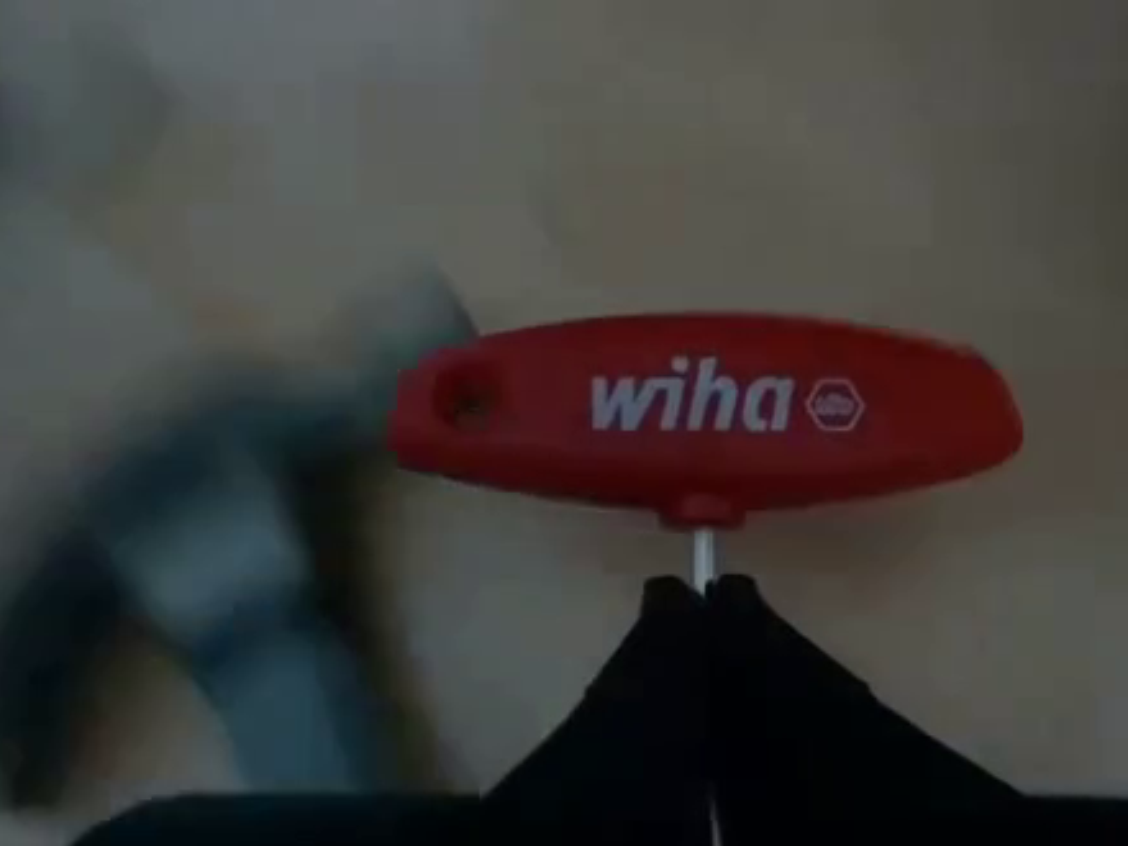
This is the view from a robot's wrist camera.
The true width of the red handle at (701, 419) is 25 mm.
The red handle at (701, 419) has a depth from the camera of 99 mm.
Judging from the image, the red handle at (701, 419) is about 79 mm long.
